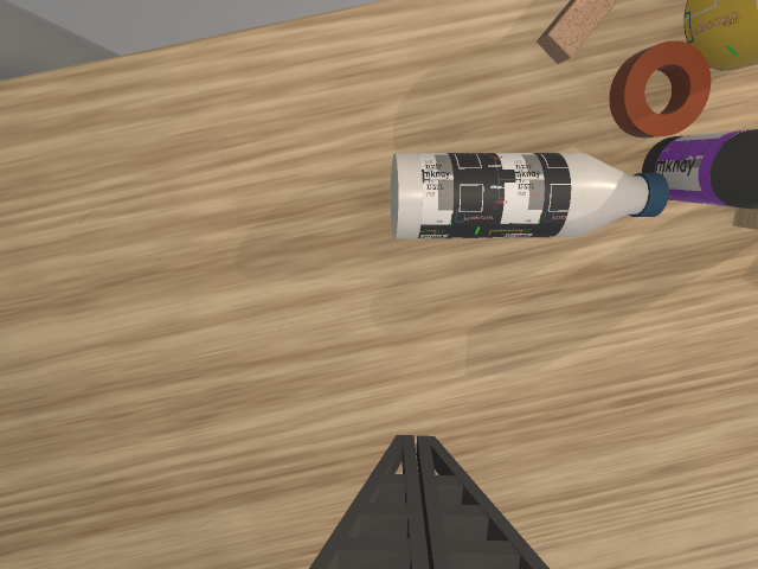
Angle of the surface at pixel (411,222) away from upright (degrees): 59
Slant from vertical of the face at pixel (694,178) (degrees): 0
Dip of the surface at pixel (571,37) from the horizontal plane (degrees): 0
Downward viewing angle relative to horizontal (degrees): 75
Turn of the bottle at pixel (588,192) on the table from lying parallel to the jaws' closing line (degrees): 2
